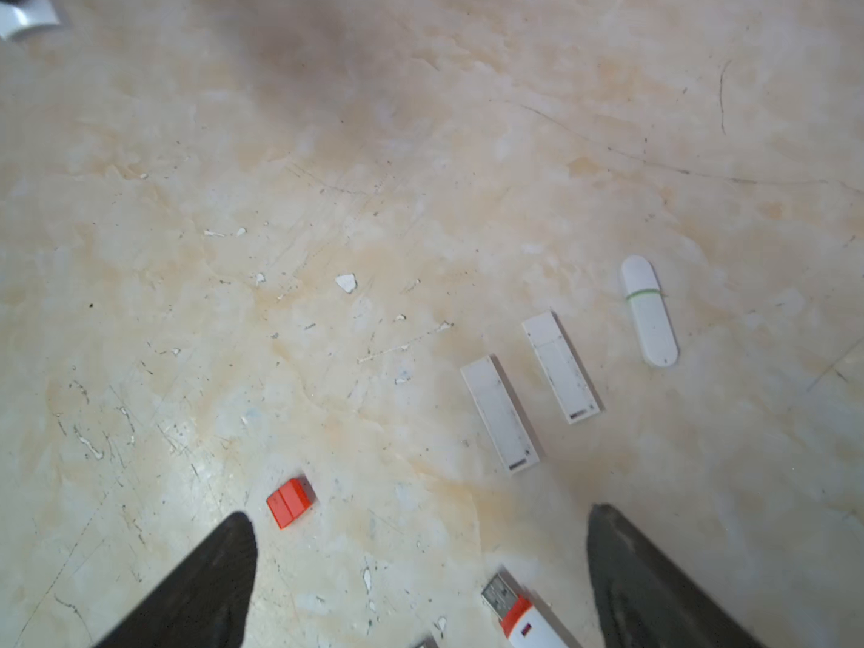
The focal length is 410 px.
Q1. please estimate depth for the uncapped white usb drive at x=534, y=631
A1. The camera is 7.2 in from the uncapped white usb drive at x=534, y=631.

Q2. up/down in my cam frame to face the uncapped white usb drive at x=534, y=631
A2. Camera frame says down.

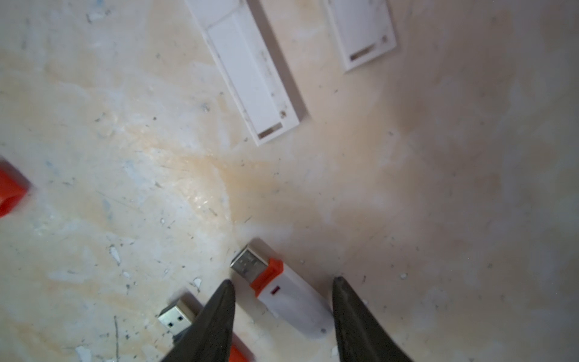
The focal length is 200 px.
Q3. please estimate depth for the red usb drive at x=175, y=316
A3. The camera is 3.7 in from the red usb drive at x=175, y=316.

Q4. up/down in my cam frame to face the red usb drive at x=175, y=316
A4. Camera frame says down.

